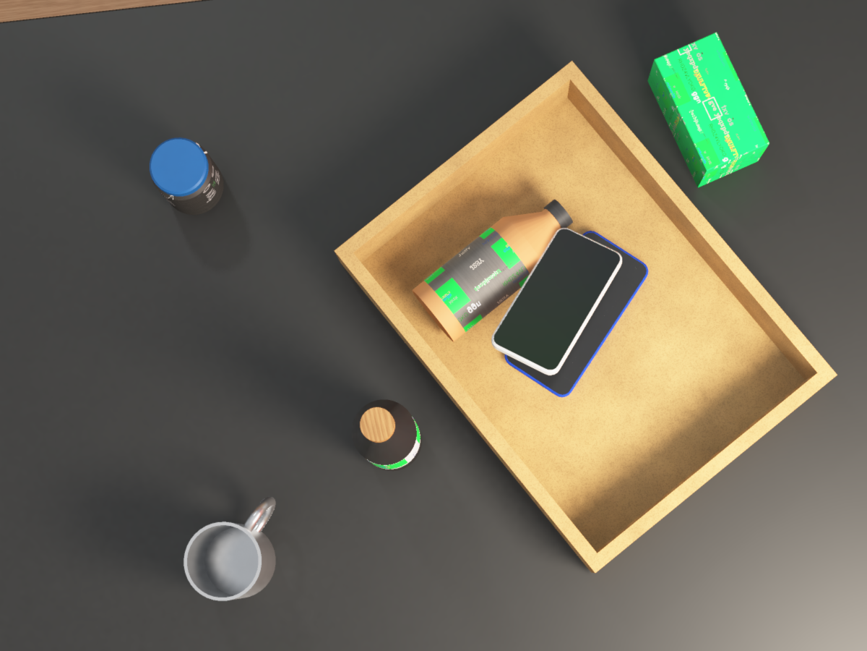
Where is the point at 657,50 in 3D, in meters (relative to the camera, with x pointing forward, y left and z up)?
(1.870, -0.230, 0.282)

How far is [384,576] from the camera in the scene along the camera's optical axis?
181.2 centimetres

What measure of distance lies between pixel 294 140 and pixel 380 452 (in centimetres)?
38.1

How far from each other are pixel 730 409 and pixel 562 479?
0.597ft

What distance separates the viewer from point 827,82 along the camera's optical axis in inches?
73.23

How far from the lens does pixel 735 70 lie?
73.42 inches

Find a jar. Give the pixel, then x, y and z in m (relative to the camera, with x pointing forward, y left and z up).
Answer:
[186,176], at (1.766, 0.239, 0.145)

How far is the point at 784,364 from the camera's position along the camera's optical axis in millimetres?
1822

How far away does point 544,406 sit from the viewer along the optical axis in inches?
71.85

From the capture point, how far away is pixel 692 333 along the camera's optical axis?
1829mm

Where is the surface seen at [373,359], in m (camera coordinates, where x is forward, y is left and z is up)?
(1.840, 0.060, -0.034)

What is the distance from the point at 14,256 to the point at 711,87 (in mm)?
725

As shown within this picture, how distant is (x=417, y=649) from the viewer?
180.2 centimetres

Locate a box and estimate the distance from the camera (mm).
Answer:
[707, 109], 1776 mm

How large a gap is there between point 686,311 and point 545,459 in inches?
8.13

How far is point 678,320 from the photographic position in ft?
6.008
